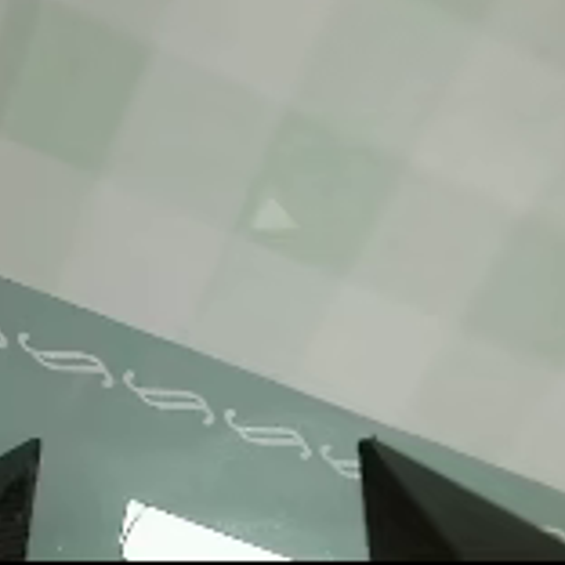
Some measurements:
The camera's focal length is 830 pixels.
Looking through the camera, the spot at (483, 186) is about 253 mm away.
Of the spot at (258, 440) and the spot at (197, 27), the one sitting further away is the spot at (258, 440).
The camera is separated from the spot at (211, 262) by 253 mm.
For the spot at (440, 400) versus the spot at (244, 85), closer to the camera is the spot at (244, 85).
The distance separating the spot at (244, 85) and the spot at (77, 291) is roughly 80 mm.
The spot at (77, 291) appears at a camera distance of 251 mm.
